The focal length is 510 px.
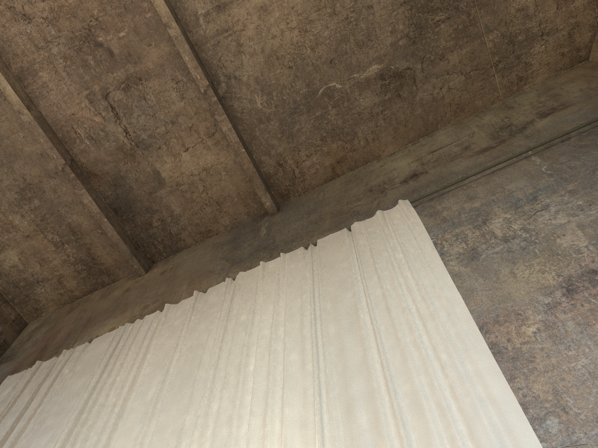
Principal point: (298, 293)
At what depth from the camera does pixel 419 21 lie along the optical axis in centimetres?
896

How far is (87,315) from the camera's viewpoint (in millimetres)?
10608

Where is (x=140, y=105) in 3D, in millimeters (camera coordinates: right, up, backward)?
(-2982, 3530, -9654)

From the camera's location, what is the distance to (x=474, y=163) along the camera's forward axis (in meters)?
7.93

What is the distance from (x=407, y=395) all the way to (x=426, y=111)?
23.0 feet

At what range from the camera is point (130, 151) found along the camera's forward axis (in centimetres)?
1009

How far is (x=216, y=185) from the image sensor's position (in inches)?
411

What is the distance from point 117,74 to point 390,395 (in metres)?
8.09

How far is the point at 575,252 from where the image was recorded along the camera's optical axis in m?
5.14

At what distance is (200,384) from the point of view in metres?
6.04

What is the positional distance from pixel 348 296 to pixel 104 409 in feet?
11.5

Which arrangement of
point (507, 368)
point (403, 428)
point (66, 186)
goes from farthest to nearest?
point (66, 186) > point (507, 368) > point (403, 428)

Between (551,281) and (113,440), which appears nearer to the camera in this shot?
(551,281)

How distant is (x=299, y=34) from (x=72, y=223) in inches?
236

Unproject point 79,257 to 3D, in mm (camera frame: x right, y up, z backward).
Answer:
(-4806, 785, -11249)

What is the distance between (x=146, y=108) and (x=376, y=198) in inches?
185

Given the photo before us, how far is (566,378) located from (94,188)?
9.40m

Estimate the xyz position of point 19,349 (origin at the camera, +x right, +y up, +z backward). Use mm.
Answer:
(-5909, -1181, -10853)

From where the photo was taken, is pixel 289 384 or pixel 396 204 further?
pixel 396 204

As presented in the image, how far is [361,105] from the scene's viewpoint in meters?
9.66

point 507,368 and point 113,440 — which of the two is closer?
point 507,368

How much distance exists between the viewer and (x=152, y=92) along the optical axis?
31.3ft

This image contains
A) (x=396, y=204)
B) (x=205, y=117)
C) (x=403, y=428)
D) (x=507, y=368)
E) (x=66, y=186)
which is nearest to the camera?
(x=403, y=428)
